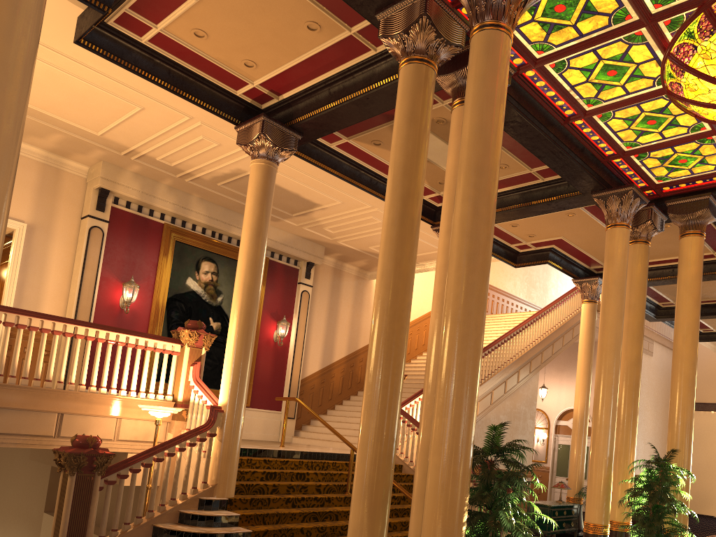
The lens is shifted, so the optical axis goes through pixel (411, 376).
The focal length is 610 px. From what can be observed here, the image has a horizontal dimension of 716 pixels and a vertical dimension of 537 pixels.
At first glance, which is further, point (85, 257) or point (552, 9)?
point (85, 257)

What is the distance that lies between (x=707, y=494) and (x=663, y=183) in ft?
58.2

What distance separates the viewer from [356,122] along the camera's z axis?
7893 mm

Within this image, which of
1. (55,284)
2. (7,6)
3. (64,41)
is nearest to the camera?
(7,6)

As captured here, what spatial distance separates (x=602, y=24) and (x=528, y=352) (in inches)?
403

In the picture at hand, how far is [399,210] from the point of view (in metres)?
5.47

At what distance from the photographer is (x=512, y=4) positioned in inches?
200

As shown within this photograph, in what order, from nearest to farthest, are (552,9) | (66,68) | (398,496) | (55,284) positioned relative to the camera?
1. (552,9)
2. (66,68)
3. (398,496)
4. (55,284)

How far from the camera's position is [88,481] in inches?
256

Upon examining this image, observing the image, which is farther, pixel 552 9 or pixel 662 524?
pixel 662 524

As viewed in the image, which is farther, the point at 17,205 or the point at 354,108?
the point at 17,205

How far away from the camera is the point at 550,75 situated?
6976 millimetres

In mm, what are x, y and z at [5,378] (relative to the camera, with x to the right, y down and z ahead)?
(-6814, 31, 10340)

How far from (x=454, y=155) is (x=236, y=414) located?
4.13 m

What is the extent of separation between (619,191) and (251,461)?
6.73 meters

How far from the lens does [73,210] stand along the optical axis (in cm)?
1112

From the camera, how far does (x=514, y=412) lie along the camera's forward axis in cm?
1549

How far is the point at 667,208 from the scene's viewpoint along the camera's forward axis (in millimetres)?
9918

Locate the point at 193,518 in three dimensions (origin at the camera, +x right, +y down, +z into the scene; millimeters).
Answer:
(-2502, 1683, 7224)

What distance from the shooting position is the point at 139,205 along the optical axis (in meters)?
11.8

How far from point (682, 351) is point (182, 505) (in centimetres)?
729

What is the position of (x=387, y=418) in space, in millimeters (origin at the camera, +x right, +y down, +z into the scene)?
(-159, 363, 5294)

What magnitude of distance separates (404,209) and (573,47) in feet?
9.31
